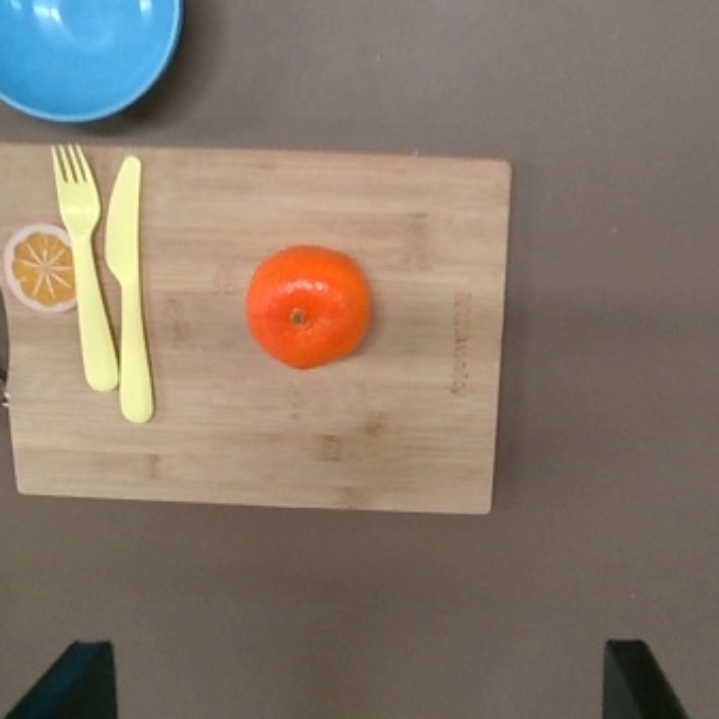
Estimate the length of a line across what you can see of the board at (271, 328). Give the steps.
Physical size: about 32.2 cm
Edge pixels: (7, 317), (502, 338)
Size in the image = sqrt((502 - 7)^2 + (338 - 317)^2) = 495 px
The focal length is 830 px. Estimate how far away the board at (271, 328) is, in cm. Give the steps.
Depth = focal length * physical size / size in the image = 830 * 32.2 / 495 = 54.0 cm
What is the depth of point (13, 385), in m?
0.548
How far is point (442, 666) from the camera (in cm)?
61.0
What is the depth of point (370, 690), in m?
0.615
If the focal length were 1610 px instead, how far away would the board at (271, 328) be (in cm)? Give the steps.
Depth = focal length * physical size / size in the image = 1610 * 32.2 / 495 = 104.7 cm
